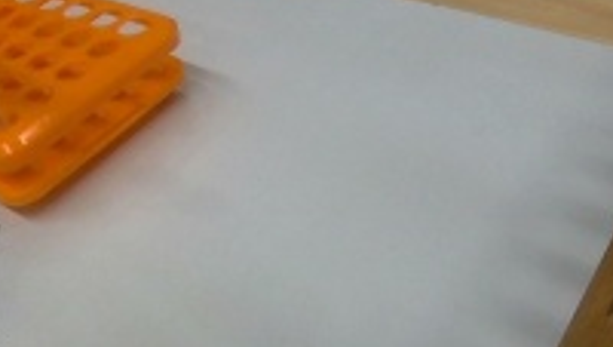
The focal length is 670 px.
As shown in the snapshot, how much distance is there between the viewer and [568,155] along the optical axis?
0.316 metres

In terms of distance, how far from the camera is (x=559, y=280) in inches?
10.44

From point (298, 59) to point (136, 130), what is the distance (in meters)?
0.104

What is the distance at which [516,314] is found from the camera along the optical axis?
0.840ft

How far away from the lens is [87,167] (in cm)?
33.7

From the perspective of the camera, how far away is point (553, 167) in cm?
31.1

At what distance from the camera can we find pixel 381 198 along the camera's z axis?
1.002 ft

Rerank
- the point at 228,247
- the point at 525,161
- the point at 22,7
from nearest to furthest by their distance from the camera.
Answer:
the point at 228,247
the point at 525,161
the point at 22,7

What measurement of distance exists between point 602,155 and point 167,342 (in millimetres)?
210

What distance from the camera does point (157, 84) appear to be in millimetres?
351

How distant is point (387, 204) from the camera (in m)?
0.302

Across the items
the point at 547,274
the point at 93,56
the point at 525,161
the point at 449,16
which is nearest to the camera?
the point at 547,274

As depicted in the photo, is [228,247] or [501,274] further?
[228,247]

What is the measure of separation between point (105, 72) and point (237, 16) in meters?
0.141

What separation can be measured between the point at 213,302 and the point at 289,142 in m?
0.101

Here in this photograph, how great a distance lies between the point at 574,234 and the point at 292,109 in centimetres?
15.2

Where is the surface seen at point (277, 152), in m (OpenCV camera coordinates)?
(-0.015, -0.011, 0.334)

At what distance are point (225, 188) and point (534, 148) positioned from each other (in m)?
0.146

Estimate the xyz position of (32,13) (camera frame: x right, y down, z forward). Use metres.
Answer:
(-0.156, -0.091, 0.366)

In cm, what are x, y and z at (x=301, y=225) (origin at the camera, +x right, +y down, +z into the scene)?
(-0.3, 2.3, 29.6)

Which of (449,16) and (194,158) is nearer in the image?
(194,158)

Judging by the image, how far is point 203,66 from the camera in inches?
15.60

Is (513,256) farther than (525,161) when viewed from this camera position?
No
